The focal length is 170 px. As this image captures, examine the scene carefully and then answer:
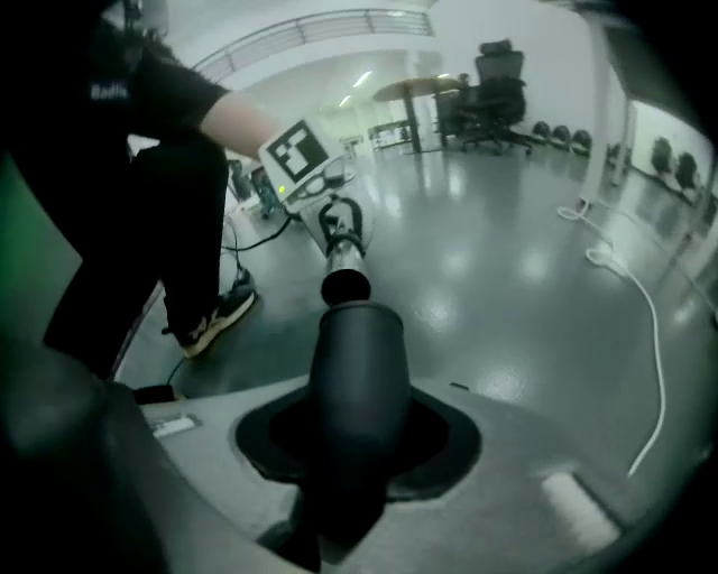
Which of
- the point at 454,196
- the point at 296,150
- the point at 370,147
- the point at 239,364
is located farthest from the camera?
the point at 370,147

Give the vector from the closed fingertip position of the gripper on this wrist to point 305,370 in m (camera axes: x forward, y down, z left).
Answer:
(0.179, 0.104, 0.096)

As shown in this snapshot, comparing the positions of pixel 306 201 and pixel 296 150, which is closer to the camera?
pixel 296 150

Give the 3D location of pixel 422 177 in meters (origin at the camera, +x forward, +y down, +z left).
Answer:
(0.830, -0.619, -0.348)

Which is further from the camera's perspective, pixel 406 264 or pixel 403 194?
pixel 403 194

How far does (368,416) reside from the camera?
64 mm

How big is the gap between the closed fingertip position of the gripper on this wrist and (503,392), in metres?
0.228

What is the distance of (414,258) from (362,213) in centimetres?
19.5

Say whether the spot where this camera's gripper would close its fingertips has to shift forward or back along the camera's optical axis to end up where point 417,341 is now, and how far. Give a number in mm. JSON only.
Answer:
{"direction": "forward", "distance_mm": 155}

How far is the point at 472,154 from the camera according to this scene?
1.066m

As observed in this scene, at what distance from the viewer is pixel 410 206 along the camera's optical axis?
593mm

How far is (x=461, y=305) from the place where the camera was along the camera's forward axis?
27.6 cm

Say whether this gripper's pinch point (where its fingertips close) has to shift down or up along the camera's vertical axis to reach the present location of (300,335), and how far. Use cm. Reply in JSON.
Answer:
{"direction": "down", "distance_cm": 5.4}

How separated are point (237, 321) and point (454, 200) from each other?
85.7 centimetres

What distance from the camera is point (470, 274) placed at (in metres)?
0.309

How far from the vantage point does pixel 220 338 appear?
1.409 ft

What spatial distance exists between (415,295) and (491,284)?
15.3cm

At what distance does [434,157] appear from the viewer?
47.40 inches

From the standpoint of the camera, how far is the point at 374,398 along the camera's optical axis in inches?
2.68

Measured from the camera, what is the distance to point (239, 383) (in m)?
0.302

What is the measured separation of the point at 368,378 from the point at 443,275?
0.316 meters

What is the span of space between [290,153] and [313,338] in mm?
314

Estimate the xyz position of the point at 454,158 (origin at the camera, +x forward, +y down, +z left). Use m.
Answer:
(1.040, -1.010, -0.740)

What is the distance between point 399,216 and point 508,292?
416mm

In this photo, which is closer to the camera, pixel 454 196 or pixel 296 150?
pixel 296 150

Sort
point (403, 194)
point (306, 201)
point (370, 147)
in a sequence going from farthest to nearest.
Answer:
1. point (370, 147)
2. point (403, 194)
3. point (306, 201)

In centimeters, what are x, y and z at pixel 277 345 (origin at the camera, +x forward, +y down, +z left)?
(34.4, 13.4, 18.8)
